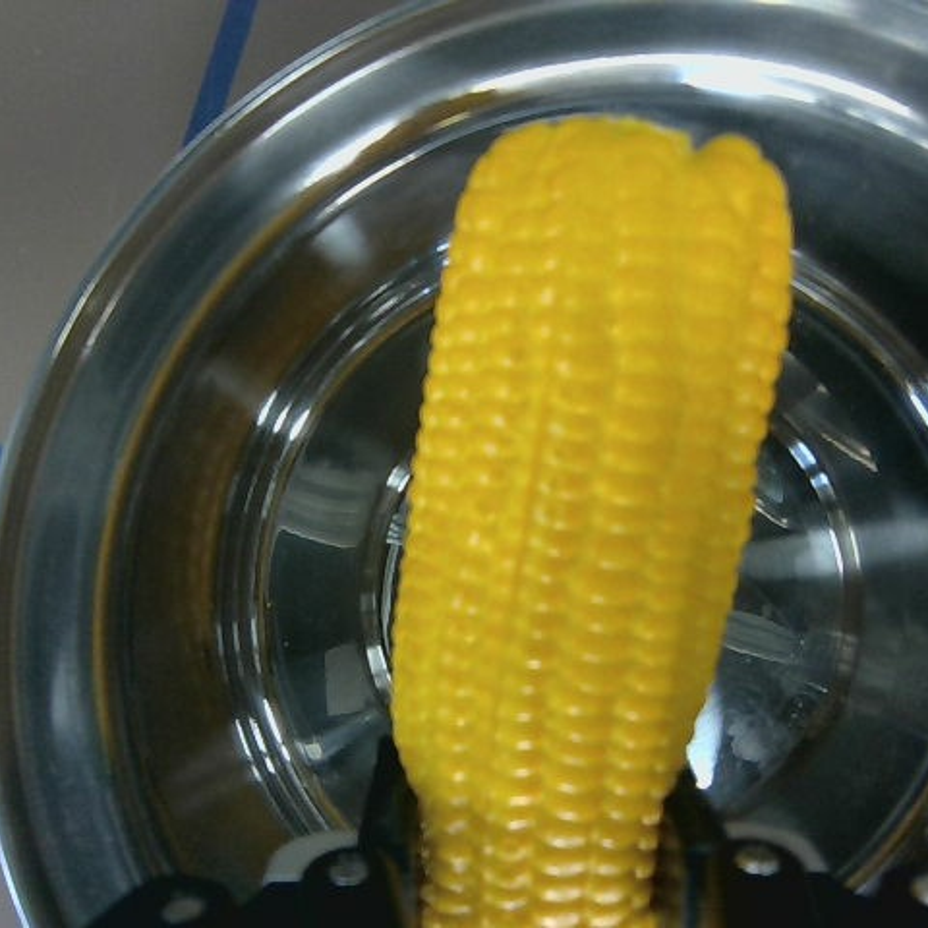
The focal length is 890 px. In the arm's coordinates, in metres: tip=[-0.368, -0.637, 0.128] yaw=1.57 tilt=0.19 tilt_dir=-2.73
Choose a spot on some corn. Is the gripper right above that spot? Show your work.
Corn: at (609, 337)
Spot straight below the gripper: (523, 788)
Error right in the picture: about 0.011 m
Error up in the picture: about 0.069 m
Picture right, in the arm's axes = (cos(yaw), sin(yaw)) = (cos(1.57), sin(1.57)) = (0.001, 1.000)
Picture up, in the arm's axes = (-sin(yaw), cos(yaw)) = (-1.000, 0.001)
Move = error right * picture right + error up * picture up = 0.011 * (0.001, 1.000) + 0.069 * (-1.000, 0.001) = (-0.069, 0.011) m
Goal = tip + move = (-0.368, -0.637) + (-0.069, 0.011) = (-0.437, -0.626) m
Distance to move = sqrt((-0.069)^2 + 0.011^2) = 0.070 m
Lined up (within 0.02 m)? 0.070 >= 0.02, so no
